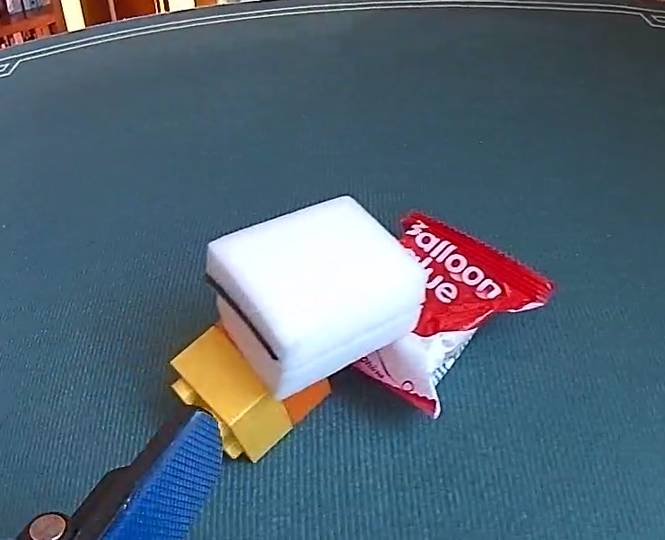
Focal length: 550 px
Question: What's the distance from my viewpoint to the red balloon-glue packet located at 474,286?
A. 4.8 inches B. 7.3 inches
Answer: B

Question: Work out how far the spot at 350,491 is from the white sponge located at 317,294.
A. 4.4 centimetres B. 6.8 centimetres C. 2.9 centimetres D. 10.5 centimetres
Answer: B

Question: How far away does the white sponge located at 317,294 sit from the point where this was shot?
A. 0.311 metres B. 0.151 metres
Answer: B

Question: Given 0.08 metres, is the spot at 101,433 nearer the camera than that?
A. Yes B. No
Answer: B

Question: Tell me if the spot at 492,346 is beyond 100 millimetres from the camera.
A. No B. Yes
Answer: B

